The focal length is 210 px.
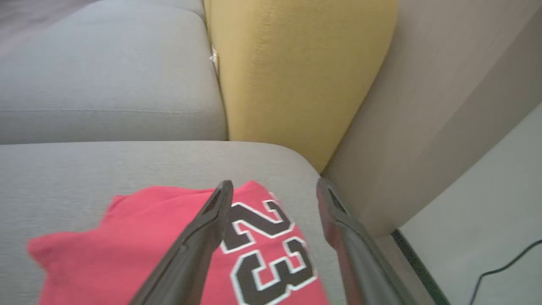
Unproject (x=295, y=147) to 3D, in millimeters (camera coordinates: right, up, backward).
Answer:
(60, 54, -521)

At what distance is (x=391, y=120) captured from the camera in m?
0.424

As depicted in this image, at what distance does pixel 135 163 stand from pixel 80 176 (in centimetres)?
6.5

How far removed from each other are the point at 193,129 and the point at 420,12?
1.655 ft

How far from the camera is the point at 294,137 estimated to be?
1.632 ft

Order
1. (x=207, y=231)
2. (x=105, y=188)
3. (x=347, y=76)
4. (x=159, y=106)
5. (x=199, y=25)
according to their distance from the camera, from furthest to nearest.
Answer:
(x=199, y=25) → (x=159, y=106) → (x=347, y=76) → (x=105, y=188) → (x=207, y=231)

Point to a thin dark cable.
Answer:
(504, 267)

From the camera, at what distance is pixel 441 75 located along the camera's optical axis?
12.95 inches

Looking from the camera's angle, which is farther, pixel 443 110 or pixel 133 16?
pixel 133 16

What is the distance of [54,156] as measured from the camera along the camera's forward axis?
28.5 centimetres

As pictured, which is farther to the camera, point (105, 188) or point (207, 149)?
point (207, 149)

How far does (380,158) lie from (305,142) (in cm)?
17.2

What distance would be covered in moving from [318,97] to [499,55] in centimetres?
27.2

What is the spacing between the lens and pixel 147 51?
0.632 metres

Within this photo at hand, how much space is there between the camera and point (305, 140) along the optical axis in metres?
0.512

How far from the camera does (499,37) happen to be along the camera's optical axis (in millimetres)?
253

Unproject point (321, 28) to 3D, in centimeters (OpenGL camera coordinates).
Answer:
(8.4, 23.6, -34.5)

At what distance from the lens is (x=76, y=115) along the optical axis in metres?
0.408
